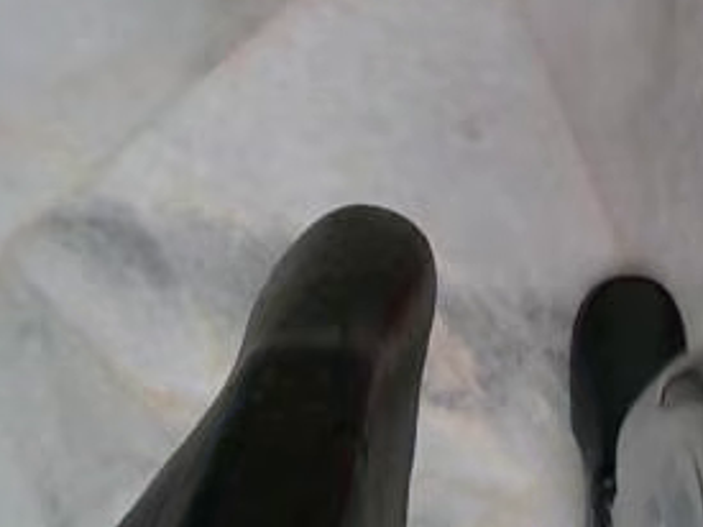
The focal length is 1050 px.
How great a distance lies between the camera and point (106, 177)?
2.256ft

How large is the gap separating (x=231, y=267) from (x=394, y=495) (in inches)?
23.43

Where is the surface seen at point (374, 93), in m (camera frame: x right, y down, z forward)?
(0.015, -0.106, 0.650)

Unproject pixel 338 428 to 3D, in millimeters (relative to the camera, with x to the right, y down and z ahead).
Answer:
(-1, 11, 68)

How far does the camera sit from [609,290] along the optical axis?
61.5cm

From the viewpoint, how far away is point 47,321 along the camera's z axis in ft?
2.291

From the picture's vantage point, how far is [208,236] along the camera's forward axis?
2.214 feet

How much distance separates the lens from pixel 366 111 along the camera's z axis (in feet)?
2.138

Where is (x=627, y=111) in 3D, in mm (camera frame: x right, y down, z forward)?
(169, -94, 620)

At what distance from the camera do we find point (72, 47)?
2.264ft

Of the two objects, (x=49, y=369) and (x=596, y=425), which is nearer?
(x=596, y=425)

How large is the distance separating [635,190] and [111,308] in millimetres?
338

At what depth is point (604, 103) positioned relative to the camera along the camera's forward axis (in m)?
0.622

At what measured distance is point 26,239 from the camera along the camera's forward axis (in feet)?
2.295

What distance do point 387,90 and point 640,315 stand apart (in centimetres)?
20.9

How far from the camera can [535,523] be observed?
63.6 cm

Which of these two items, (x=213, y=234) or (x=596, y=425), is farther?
(x=213, y=234)

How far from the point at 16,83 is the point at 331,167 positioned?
0.208 metres

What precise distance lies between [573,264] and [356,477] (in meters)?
0.580

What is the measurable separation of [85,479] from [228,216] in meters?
0.191
